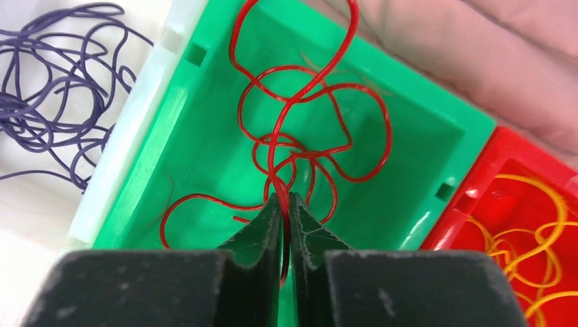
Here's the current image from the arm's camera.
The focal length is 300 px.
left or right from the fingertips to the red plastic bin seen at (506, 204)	right
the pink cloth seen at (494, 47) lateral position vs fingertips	right 121 millimetres
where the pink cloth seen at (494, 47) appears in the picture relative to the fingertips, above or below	above
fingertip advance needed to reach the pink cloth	78 millimetres
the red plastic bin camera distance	190 millimetres
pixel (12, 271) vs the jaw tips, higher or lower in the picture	lower
